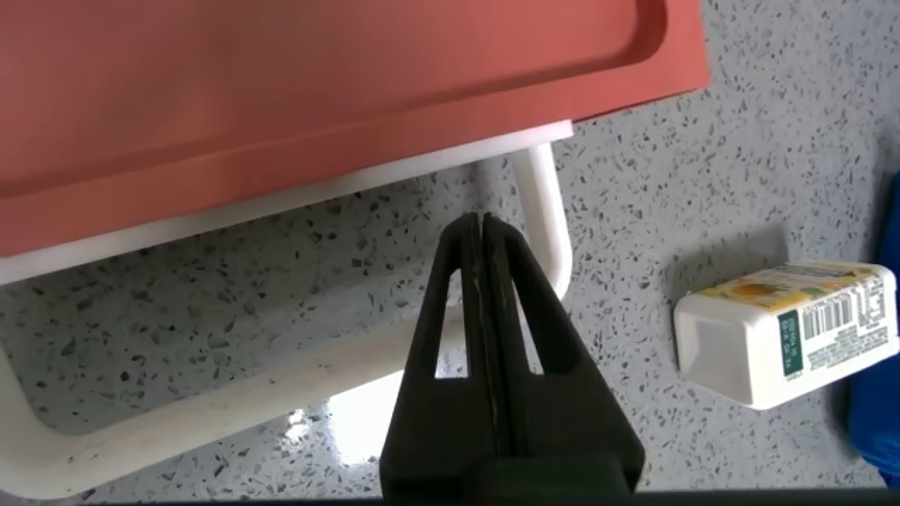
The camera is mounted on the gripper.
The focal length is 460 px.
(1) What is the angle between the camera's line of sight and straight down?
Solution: ~20 deg
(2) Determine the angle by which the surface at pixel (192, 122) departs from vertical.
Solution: ~84 deg
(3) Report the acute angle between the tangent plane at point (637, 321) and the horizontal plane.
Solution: ~0 deg
